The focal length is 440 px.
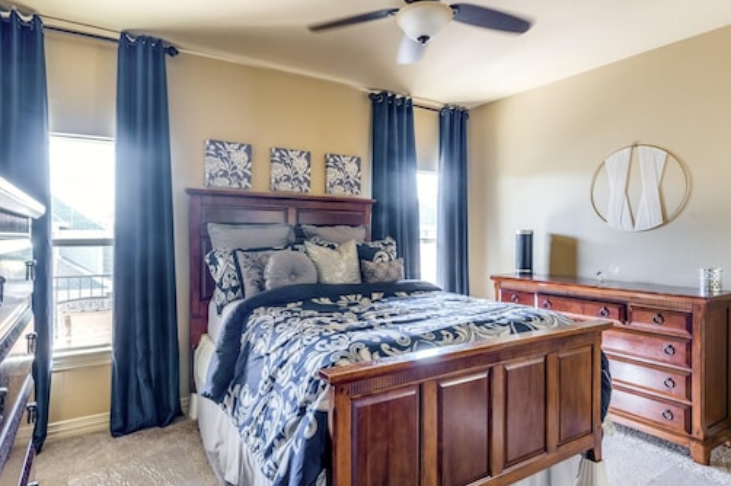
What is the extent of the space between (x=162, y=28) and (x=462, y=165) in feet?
9.88

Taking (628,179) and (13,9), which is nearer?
(13,9)

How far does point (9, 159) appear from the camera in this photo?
2.60m

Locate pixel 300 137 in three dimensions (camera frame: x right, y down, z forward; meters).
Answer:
(-0.56, -0.90, 3.82)

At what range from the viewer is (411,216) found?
169 inches

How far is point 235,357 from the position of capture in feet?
7.68

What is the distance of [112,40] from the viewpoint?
3.00 meters

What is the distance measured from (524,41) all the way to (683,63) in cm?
112

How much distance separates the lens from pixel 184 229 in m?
3.28

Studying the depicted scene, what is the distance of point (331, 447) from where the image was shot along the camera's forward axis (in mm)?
1465

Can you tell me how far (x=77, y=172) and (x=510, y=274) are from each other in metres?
3.69

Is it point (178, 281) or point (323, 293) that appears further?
point (178, 281)

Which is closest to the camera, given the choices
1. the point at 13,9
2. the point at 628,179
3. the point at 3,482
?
the point at 3,482

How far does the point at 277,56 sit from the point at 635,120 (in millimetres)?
2786

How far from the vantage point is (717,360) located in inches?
110

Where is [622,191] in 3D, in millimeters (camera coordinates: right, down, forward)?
(2010, -402, 3563)

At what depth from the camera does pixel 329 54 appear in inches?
133

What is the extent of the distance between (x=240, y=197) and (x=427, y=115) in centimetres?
224

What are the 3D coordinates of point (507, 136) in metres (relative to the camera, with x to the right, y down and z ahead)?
(1.41, -1.07, 4.52)

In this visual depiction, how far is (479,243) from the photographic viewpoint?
4834 mm

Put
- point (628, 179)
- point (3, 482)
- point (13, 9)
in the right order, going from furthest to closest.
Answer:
point (628, 179) > point (13, 9) > point (3, 482)

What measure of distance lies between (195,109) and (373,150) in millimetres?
1604

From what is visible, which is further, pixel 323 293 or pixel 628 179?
pixel 628 179
